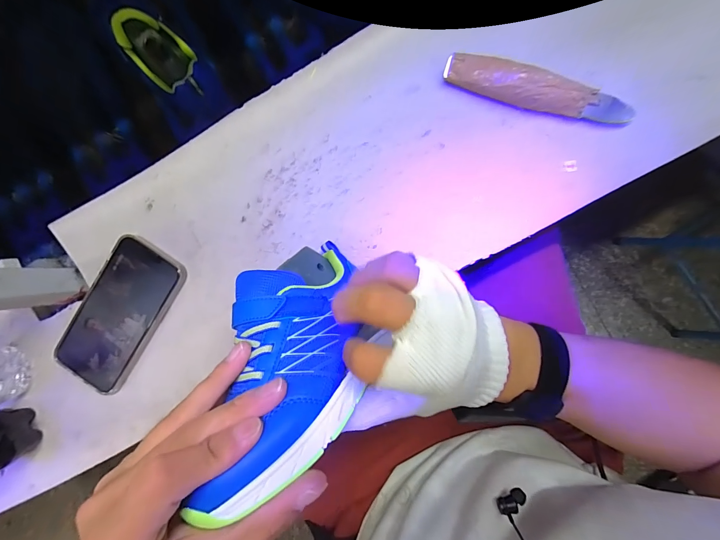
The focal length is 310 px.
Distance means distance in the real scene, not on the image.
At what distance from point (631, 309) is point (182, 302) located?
1.231m

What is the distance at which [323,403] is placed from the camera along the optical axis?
18.7 centimetres

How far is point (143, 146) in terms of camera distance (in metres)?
0.427

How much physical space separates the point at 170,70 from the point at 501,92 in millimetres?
338

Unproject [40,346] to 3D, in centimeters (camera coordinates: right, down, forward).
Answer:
(-36.2, 8.6, 35.4)

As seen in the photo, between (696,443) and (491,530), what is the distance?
0.169 meters

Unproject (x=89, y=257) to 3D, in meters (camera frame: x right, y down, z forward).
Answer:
(-0.292, -0.014, 0.338)

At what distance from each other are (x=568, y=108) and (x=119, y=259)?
0.465m

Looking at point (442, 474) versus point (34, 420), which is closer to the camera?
point (442, 474)

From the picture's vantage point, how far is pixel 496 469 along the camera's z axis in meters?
0.315

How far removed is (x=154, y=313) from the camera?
0.329 m

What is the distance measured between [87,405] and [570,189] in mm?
547

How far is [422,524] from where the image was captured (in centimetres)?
27.3

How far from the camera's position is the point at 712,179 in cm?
82.8

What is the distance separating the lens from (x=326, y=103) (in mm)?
320

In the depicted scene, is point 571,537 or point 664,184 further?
point 664,184

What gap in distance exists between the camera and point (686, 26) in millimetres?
274

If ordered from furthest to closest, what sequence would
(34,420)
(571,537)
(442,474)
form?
(34,420)
(442,474)
(571,537)

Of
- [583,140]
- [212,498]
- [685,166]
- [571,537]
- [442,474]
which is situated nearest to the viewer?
[212,498]

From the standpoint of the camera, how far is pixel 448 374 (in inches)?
6.96

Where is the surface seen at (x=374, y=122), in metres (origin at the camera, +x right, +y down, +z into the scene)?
(0.014, -0.149, 0.314)

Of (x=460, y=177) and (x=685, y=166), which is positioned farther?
(x=685, y=166)

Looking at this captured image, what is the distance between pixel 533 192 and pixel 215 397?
0.316m
